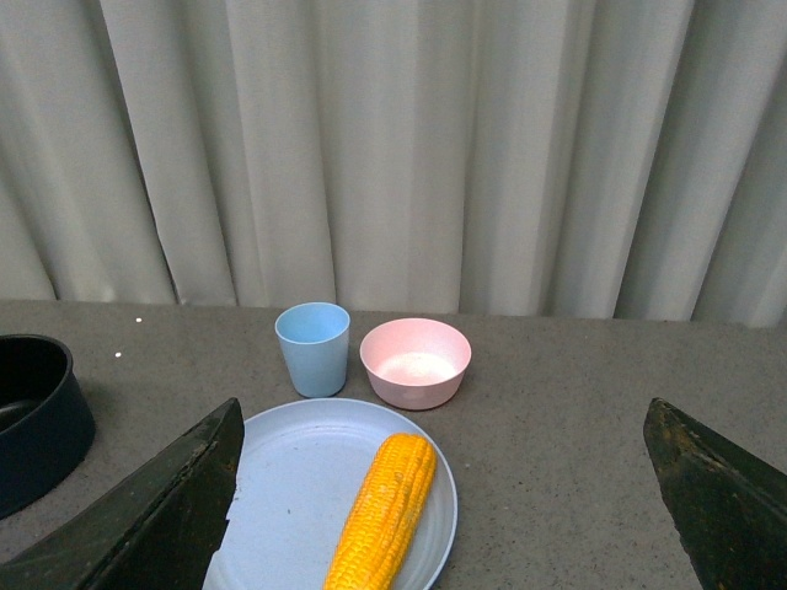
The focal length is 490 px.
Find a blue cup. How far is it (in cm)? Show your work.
Position in the image: (312, 331)
Endpoints: (282, 350), (347, 350)
Span in pixels = 347 - 282 = 65 px
Physical span ≈ 6.6 cm
Distance = focal length × physical span / span in pixels = 490 × 6.6 / 65 = 49.8 cm
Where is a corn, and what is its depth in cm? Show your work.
Position in the image: (384, 516)
Endpoints: (353, 506), (416, 528)
Span in pixels = √((416 - 353)² + (528 - 506)²) = 67 px
Physical span ≈ 4.9 cm
Distance = focal length × physical span / span in pixels = 490 × 4.9 / 67 = 35.8 cm
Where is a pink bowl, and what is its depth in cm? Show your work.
Position in the image: (413, 357)
Endpoints: (364, 364), (467, 364)
Span in pixels = 467 - 364 = 103 px
Physical span ≈ 11.4 cm
Distance = focal length × physical span / span in pixels = 490 × 11.4 / 103 = 54.2 cm
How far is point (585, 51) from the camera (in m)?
0.534
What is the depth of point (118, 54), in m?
0.507
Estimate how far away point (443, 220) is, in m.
0.616
